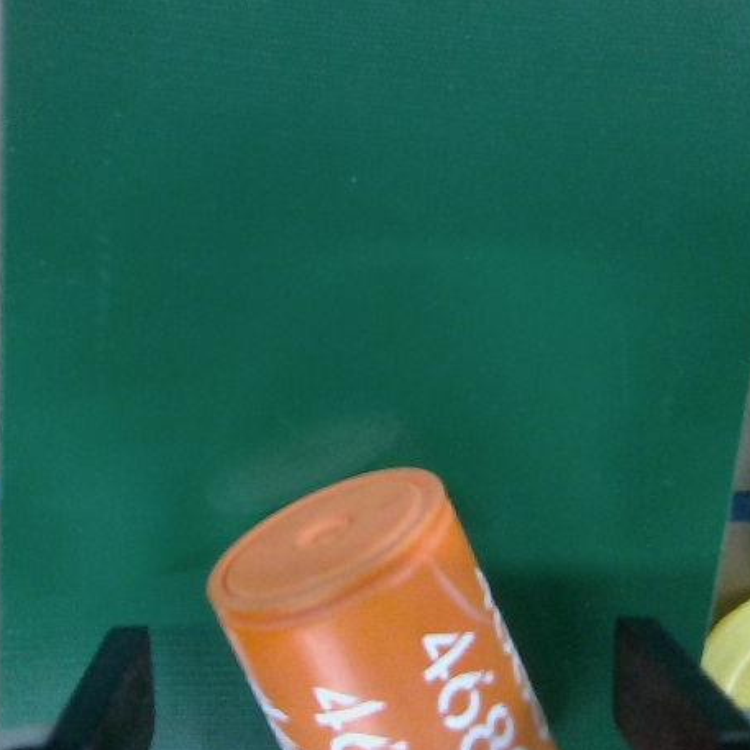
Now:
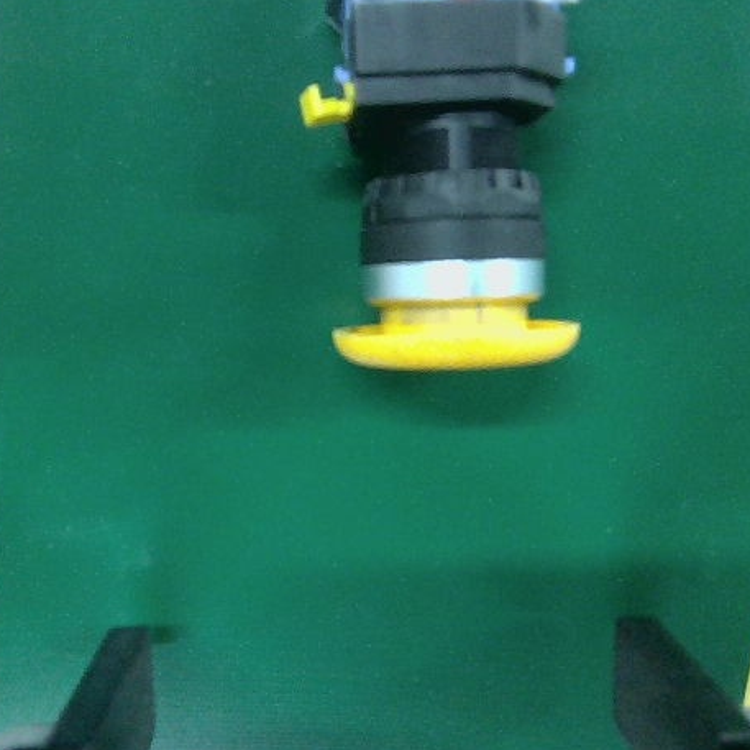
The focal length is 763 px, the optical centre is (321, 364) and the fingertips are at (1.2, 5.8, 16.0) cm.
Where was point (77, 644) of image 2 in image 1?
[78, 633]
